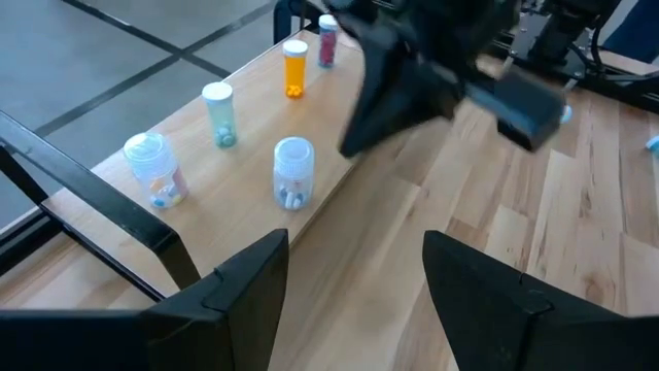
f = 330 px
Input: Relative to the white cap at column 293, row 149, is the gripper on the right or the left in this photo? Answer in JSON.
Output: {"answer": "right"}
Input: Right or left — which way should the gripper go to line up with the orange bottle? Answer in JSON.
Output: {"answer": "left"}
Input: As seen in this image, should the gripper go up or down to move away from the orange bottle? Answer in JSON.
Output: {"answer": "down"}
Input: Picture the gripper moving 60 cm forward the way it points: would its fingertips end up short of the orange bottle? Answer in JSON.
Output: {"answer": false}
